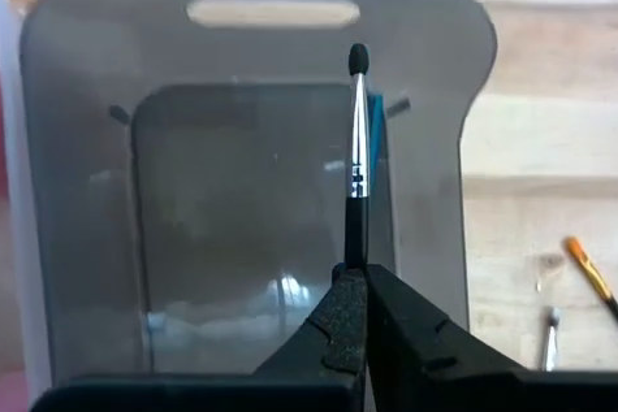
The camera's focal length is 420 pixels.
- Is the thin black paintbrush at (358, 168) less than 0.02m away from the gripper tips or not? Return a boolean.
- False
